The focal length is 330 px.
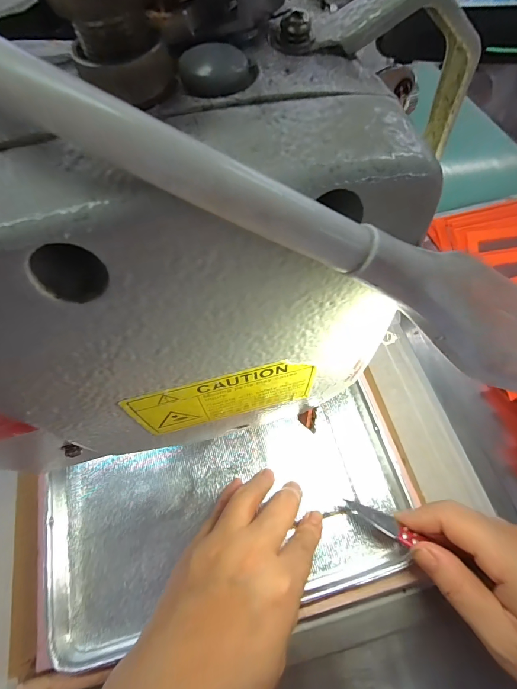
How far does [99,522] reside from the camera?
257 millimetres

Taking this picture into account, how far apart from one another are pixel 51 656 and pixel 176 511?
10.7cm

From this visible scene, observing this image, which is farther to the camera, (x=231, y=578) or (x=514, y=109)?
(x=514, y=109)

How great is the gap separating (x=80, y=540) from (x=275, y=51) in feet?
1.02

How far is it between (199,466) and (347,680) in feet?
0.56

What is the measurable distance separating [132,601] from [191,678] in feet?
0.35

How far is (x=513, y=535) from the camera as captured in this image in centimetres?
18.8

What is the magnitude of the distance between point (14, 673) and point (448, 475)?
339 mm

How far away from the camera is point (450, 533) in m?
0.20

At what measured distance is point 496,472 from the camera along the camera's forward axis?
27.9 cm

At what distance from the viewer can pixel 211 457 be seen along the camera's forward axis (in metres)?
0.28

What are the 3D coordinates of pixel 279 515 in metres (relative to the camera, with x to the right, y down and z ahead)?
(0.013, 0.106, 0.208)

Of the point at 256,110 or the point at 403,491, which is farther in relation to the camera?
the point at 403,491

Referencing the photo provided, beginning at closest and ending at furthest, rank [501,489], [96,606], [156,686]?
[156,686] < [96,606] < [501,489]

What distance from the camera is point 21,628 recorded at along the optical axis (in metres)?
0.23

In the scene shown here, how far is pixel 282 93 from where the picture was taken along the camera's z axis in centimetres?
6.4

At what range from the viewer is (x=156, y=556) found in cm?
24.7

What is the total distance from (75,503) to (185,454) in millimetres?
91

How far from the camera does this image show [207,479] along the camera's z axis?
10.65 inches

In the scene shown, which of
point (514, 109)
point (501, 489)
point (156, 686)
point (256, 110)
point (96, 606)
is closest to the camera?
point (256, 110)

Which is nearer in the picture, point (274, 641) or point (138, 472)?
point (274, 641)

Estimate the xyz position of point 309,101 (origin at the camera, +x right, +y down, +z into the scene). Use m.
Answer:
(0.010, -0.048, 0.065)

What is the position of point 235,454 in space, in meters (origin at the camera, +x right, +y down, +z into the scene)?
(-0.019, 0.091, 0.276)
